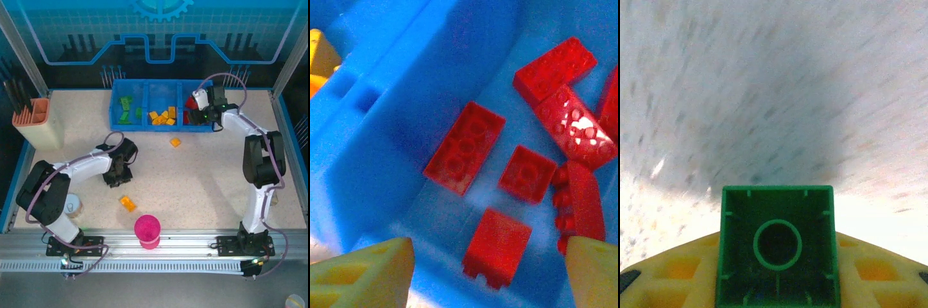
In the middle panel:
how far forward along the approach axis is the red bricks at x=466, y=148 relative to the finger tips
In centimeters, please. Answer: 9.4cm
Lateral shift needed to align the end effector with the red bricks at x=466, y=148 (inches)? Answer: left: 0.6in
